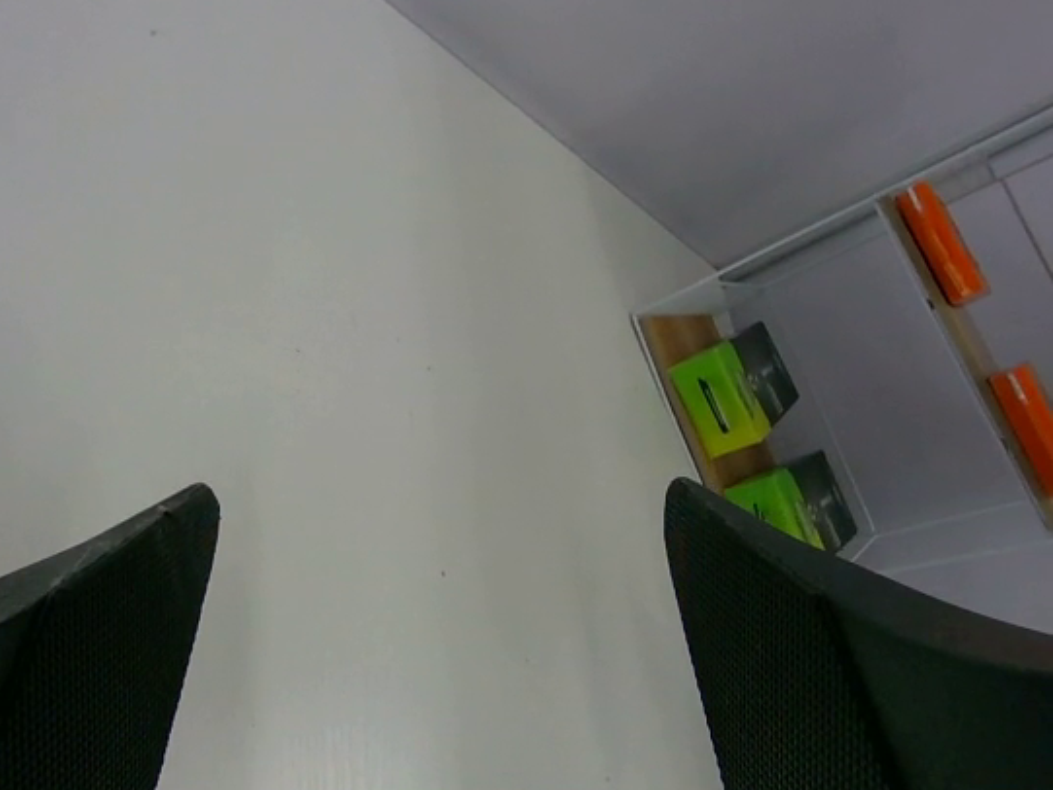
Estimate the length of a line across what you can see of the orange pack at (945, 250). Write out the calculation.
Real size ≈ 9.9 cm
Edge pixels: (911, 188), (971, 299)
Size in the image = √((971 − 911)² + (299 − 188)²) = 126 px
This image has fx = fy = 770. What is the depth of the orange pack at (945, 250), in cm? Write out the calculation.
Distance from the camera = focal length × real size / size in the image = 770 × 9.9 / 126 = 60.5 cm
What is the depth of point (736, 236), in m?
1.02
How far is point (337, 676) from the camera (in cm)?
37.3
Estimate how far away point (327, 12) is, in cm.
58.5
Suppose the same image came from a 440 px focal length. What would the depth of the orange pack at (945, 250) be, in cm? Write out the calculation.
Distance from the camera = focal length × real size / size in the image = 440 × 9.9 / 126 = 34.6 cm
